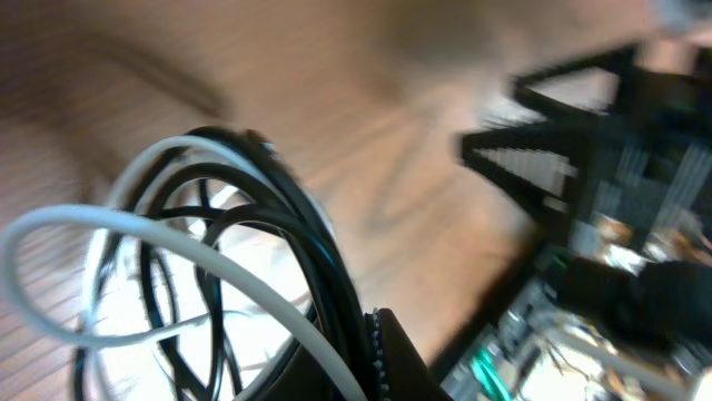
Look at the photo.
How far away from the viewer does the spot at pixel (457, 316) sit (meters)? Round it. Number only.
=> 0.35
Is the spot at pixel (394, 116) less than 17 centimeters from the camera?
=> no
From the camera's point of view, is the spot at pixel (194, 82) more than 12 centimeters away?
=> yes
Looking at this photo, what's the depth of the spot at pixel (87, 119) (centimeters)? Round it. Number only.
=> 15
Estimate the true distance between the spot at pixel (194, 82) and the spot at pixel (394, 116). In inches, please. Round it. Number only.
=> 5
